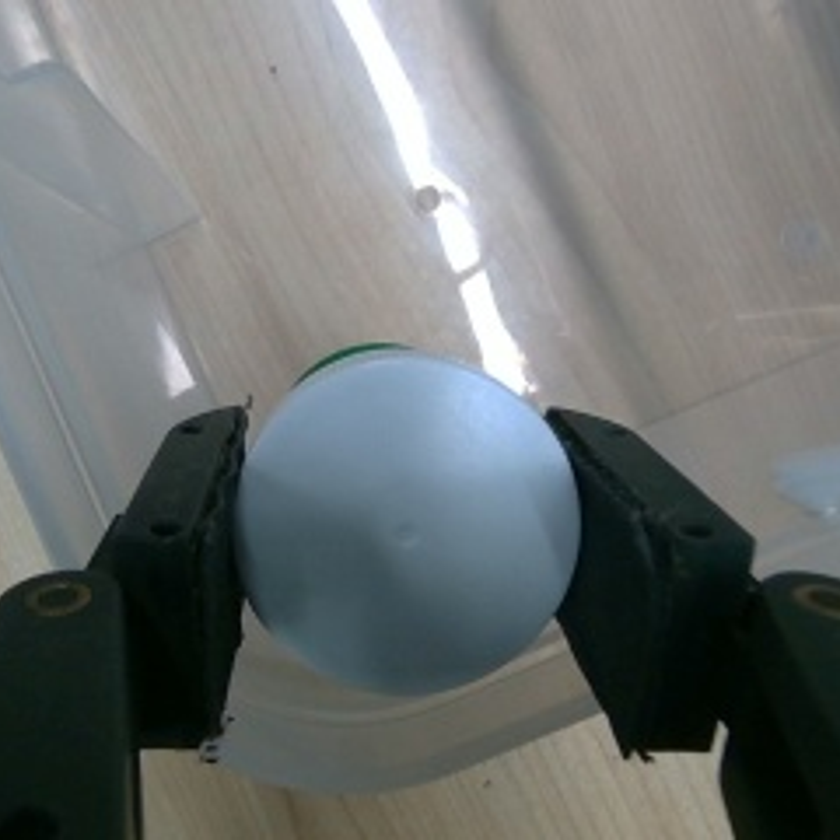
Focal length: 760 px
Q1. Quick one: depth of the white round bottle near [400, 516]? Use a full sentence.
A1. Measured from the camera, the white round bottle near [400, 516] is 8.3 centimeters away.

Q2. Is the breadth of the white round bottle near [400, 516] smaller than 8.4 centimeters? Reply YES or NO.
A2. YES

